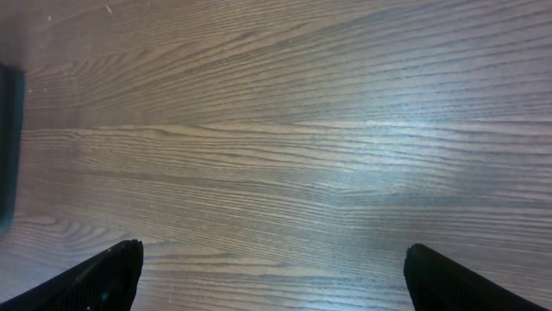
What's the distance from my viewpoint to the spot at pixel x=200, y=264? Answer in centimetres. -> 37.0 centimetres
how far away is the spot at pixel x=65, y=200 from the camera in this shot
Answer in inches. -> 19.4 inches
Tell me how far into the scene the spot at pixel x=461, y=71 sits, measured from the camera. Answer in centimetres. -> 26.5 centimetres
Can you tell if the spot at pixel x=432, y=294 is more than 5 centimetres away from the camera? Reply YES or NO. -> YES
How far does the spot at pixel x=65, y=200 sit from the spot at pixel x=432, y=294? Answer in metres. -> 0.587 metres
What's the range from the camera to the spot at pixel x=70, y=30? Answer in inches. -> 20.4 inches
